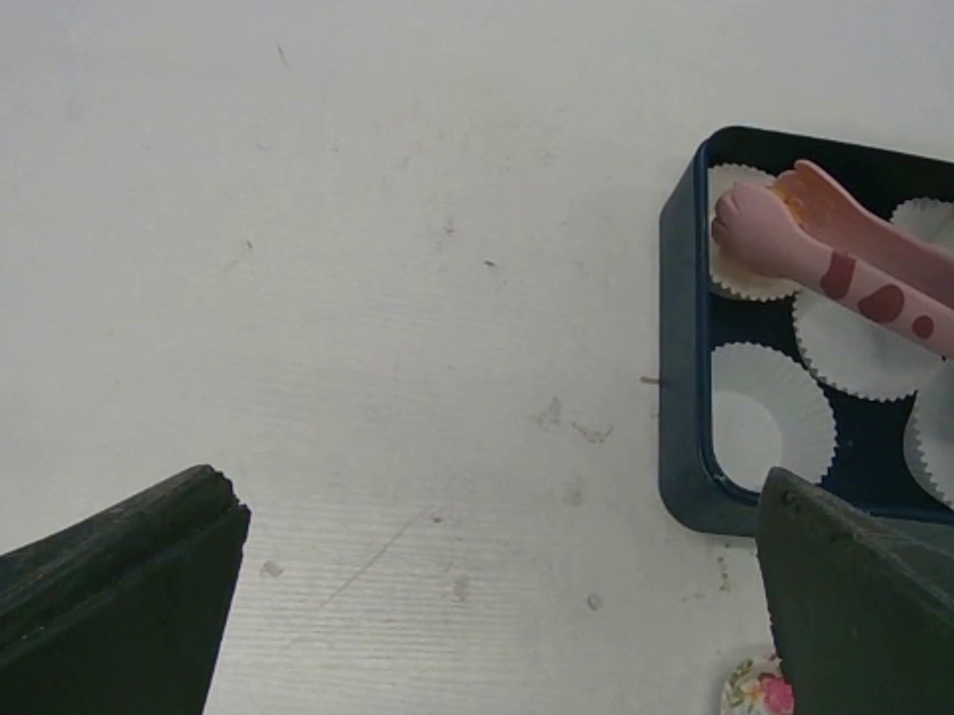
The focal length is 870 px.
Ignoring sideways offset, the dark blue box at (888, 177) is ahead of the fingertips along the gripper's axis by 28.1 centimeters.
The side-to-side move that centers the gripper on the dark blue box is 19.0 centimeters to the right.
